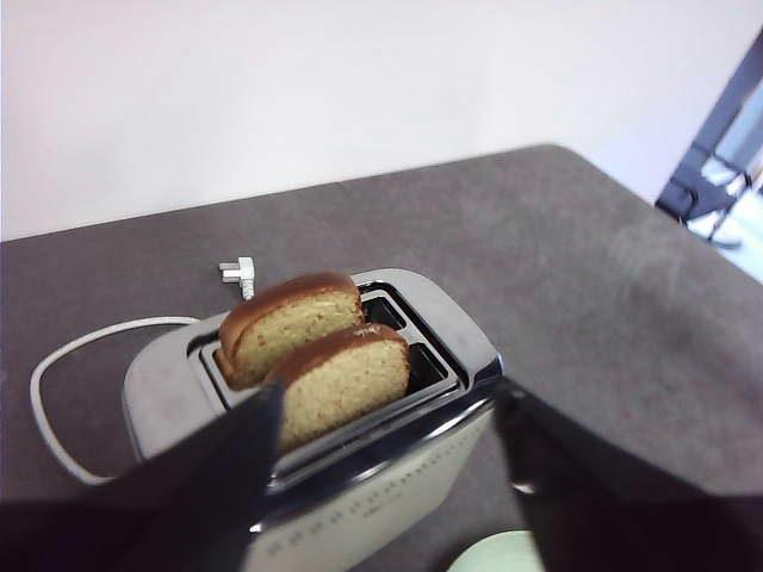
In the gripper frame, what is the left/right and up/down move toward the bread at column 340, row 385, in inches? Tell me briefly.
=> It's 1.2in to the left and 3.9in down.
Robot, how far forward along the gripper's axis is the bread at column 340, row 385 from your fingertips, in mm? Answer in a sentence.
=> Along the gripper's pointing direction, the bread at column 340, row 385 lies ahead of the fingertips by 171mm.
